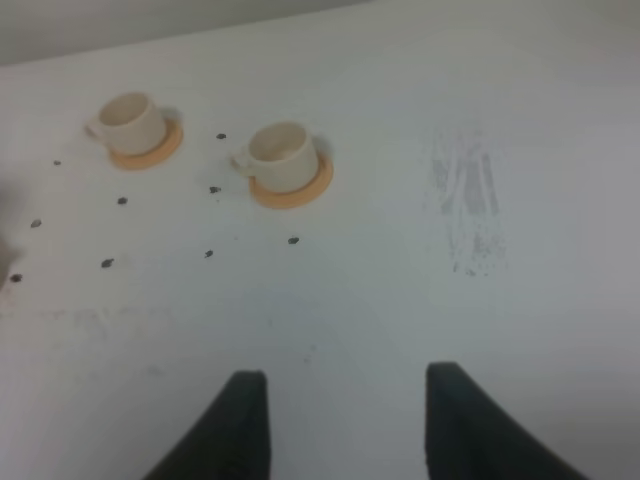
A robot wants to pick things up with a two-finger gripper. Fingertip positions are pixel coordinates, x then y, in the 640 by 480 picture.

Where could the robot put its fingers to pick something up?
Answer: [[247, 186], [321, 151]]

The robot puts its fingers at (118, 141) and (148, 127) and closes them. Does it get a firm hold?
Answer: No

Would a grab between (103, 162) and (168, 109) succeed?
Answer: Yes

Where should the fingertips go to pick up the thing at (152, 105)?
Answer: [[93, 154], [172, 115]]

